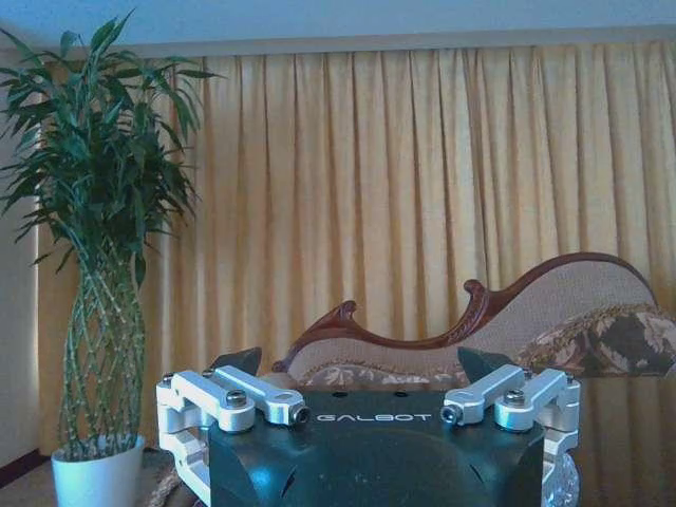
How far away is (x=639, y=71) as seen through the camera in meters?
2.46

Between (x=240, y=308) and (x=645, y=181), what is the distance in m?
2.47

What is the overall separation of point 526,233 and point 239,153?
1.74 metres

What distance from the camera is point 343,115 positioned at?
2.43m

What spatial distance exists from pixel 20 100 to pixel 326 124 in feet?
4.83

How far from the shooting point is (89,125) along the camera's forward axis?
1610 millimetres

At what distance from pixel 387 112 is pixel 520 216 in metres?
0.99

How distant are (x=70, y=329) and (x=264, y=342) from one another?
0.99m

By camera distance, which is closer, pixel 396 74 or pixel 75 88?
pixel 75 88

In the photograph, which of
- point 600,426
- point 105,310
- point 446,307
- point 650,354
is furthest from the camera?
point 446,307

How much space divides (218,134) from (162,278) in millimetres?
896

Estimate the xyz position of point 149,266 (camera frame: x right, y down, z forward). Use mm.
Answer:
(-1093, 46, 2372)

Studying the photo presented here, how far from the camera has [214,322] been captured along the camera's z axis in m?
2.37

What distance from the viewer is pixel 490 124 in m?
2.43

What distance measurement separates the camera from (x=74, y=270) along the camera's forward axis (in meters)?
2.35

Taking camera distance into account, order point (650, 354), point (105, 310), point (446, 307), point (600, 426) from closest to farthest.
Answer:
point (600, 426) < point (650, 354) < point (105, 310) < point (446, 307)

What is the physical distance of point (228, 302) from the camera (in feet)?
7.84

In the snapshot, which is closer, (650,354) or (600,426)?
(600,426)

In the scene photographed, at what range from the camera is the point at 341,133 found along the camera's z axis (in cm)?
242.8

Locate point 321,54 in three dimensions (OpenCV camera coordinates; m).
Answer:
(-0.111, -1.212, 2.455)

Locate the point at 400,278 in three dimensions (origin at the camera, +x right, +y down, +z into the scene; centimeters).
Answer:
(34.6, 11.3, 237.8)

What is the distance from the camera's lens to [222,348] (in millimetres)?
2346

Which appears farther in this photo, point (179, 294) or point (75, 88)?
point (179, 294)
